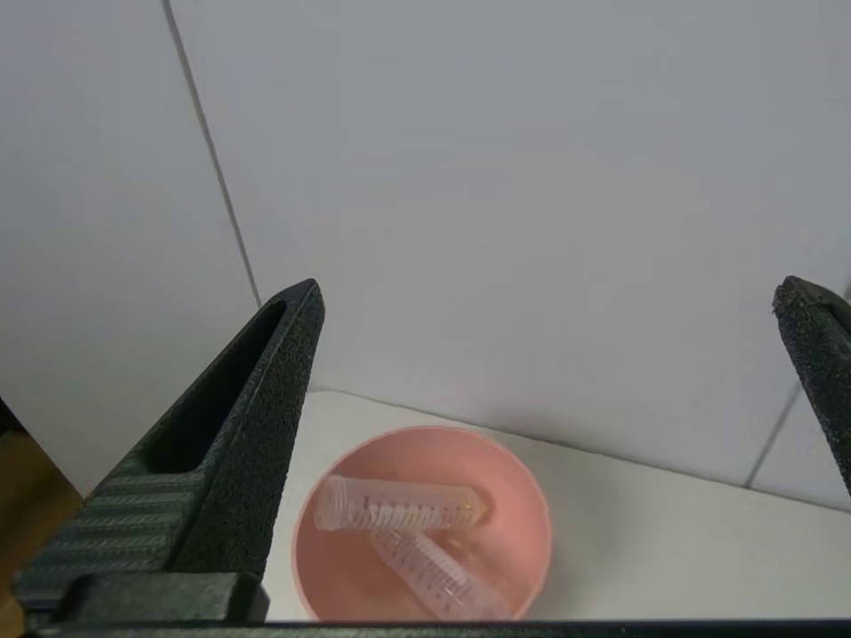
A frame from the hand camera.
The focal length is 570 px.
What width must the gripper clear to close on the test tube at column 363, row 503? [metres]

~0.030 metres.

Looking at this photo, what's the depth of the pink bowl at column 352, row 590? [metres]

~0.362 metres.

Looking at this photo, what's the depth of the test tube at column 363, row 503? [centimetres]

~37.4 centimetres.

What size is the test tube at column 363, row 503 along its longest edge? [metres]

~0.116 metres.

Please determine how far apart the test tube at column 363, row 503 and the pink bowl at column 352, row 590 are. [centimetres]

~5.3 centimetres.

